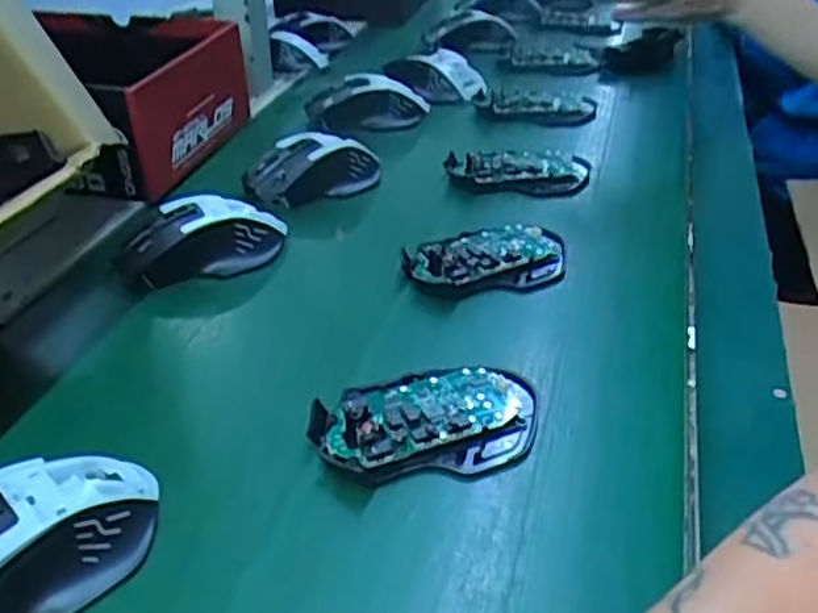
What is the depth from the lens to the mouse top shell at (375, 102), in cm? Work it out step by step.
Opposite edges: (304, 106), (430, 106)
True size parallel to the image plane ~ 11.5 cm
Apparent size = 430 - 304 = 126 px
Focal length ~ 780 px
Depth = focal length * true size / apparent size = 780 * 11.5 / 126 = 71.2 cm
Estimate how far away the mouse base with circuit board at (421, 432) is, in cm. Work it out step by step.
Opposite edges: (306, 435), (537, 415)
True size parallel to the image plane ~ 11.6 cm
Apparent size = sqrt((537 - 306)**2 + (435 - 415)**2) = 232 px
Depth = focal length * true size / apparent size = 780 * 11.6 / 232 = 39.0 cm
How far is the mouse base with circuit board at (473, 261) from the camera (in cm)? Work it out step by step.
Opposite edges: (400, 268), (564, 253)
True size parallel to the image plane ~ 11.1 cm
Apparent size = sqrt((564 - 400)**2 + (268 - 253)**2) = 165 px
Depth = focal length * true size / apparent size = 780 * 11.1 / 165 = 52.5 cm
